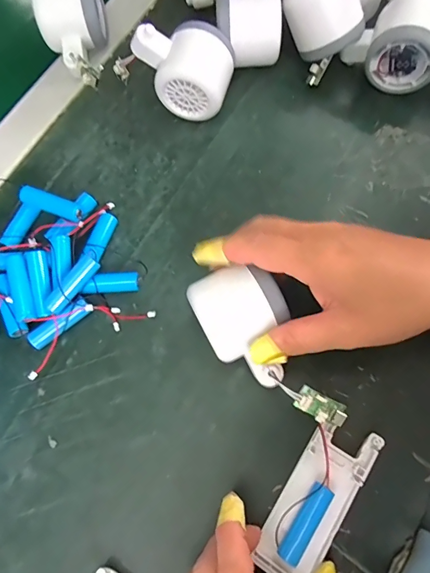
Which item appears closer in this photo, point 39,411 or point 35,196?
point 39,411

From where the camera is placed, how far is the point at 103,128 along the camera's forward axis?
372 millimetres

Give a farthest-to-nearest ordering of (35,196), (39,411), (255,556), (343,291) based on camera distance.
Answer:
1. (35,196)
2. (39,411)
3. (255,556)
4. (343,291)

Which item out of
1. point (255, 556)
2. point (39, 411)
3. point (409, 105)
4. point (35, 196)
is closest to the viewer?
point (255, 556)

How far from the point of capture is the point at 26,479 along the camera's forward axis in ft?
0.926

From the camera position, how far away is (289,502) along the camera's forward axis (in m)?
0.264

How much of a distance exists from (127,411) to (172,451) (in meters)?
0.043

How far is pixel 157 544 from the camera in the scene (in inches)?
10.45

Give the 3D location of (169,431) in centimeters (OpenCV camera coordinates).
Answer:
(-3.2, 10.2, 28.6)

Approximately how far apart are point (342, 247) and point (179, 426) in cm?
16.5

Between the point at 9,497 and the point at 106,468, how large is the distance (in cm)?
7.0

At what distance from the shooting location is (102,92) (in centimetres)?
38.4

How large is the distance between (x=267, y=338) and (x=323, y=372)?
6.7cm

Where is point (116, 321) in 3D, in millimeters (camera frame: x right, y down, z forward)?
(-75, 27, 312)

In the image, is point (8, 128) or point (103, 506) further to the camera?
point (8, 128)

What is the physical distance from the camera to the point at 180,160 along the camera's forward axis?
357 millimetres

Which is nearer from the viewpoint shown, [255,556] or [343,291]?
[343,291]

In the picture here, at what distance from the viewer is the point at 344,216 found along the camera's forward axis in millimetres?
333

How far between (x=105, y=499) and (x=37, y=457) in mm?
58

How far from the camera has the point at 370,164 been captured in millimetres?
345

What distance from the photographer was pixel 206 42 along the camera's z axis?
328mm

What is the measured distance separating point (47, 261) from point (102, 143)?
0.409 feet

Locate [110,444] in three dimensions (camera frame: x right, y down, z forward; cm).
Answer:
(-7.3, 11.1, 28.5)
